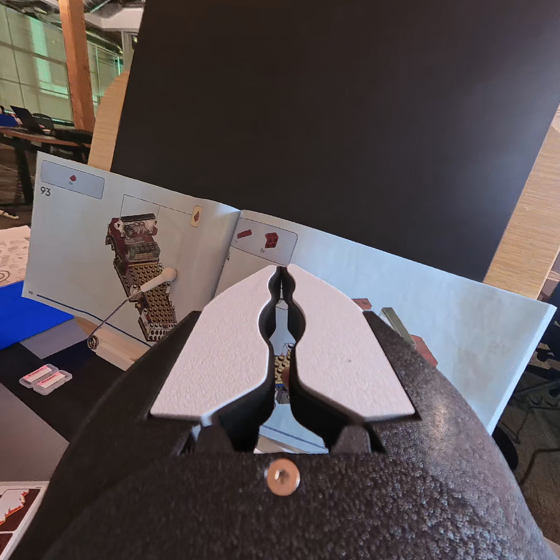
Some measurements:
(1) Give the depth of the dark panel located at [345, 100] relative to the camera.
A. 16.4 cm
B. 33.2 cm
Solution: A. 16.4 cm
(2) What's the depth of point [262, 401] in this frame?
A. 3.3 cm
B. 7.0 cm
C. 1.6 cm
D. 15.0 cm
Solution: B. 7.0 cm
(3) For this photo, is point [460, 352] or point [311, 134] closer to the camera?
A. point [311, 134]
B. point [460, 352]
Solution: B. point [460, 352]
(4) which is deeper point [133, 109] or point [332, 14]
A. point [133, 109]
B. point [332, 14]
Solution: A. point [133, 109]
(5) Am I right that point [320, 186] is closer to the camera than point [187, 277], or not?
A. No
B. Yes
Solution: B. Yes
